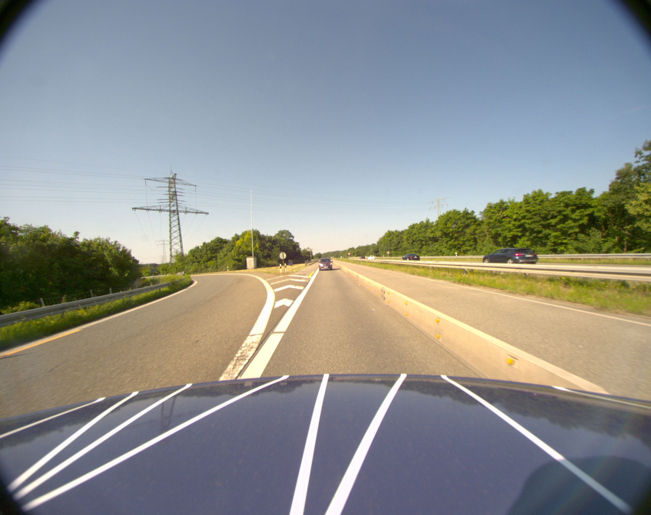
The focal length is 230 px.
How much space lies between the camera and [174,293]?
16.6 metres

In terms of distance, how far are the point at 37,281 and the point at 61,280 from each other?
3.90 metres

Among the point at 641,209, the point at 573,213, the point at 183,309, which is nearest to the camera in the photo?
the point at 183,309

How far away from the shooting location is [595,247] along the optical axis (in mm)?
21779

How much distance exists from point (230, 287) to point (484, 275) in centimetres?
1532

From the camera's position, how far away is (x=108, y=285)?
19911mm

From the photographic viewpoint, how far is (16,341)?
229 inches

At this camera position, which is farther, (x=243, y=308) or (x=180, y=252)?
(x=180, y=252)

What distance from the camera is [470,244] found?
4734 centimetres

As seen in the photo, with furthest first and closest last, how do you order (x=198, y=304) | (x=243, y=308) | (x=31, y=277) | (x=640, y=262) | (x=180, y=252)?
(x=180, y=252) > (x=640, y=262) > (x=31, y=277) > (x=198, y=304) > (x=243, y=308)

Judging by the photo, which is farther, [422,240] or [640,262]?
[422,240]

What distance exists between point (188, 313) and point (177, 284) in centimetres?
1308

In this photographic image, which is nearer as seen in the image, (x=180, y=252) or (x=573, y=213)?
(x=573, y=213)

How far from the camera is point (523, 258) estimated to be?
16962 mm

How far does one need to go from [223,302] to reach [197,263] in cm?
5870

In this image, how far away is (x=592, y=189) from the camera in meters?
24.1

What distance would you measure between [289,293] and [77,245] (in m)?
18.9

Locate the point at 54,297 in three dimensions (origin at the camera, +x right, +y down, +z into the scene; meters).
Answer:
(-14.21, 1.93, 11.92)

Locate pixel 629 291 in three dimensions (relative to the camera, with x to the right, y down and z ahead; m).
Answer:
(8.11, 0.83, 6.13)

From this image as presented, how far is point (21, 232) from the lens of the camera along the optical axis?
15055 millimetres

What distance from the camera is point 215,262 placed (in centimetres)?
5902

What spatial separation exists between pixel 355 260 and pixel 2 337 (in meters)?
50.6

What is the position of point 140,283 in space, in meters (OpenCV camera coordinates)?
(-20.51, 2.55, 25.12)
